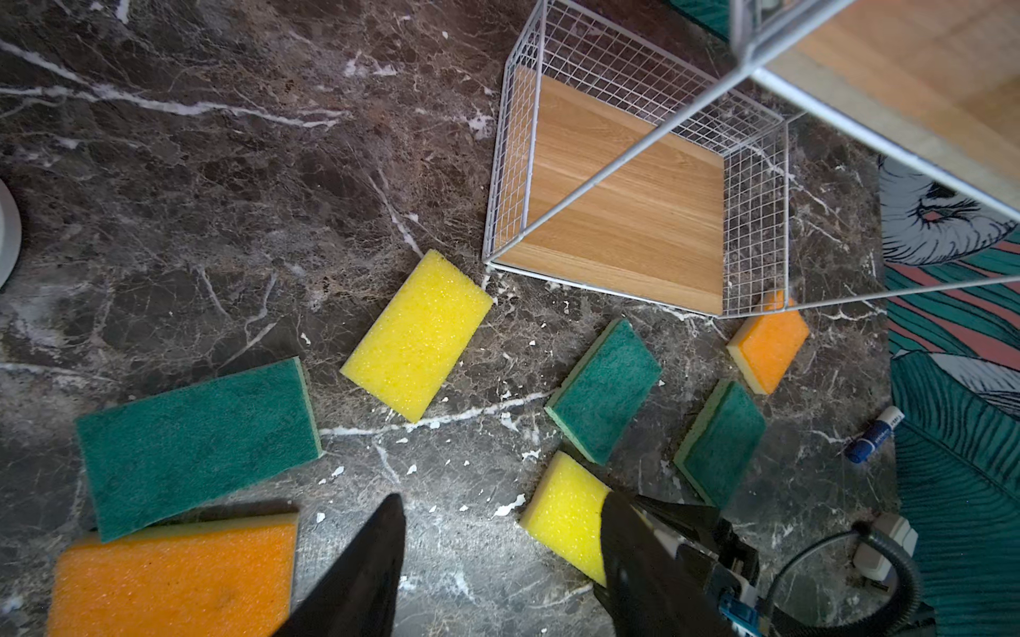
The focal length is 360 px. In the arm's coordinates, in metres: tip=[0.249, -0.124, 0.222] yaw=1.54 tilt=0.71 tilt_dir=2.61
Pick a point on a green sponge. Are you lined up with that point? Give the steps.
Green sponge: at (186, 445)
Going straight down, the gripper lands at: (394, 414)
Error right in the image ≈ -0.128 m
Error up in the image ≈ -0.009 m
Image right, in the arm's axes = (cos(yaw), sin(yaw)) = (cos(1.54), sin(1.54)) = (0.031, 1.000)
Image up, in the arm's axes = (-sin(yaw), cos(yaw)) = (-1.000, 0.031)
Move = error right · image right + error up · image up = -0.128 · (0.031, 1.000) + (-0.009) · (-1.000, 0.031) = (0.005, -0.128) m
Target = tip + move = (0.249, -0.124) + (0.005, -0.128) = (0.254, -0.252) m
Length of the move = √(0.005² + (-0.128)²) = 0.128 m
Lined up (within 0.02 m)? 0.128 ≥ 0.02, so no
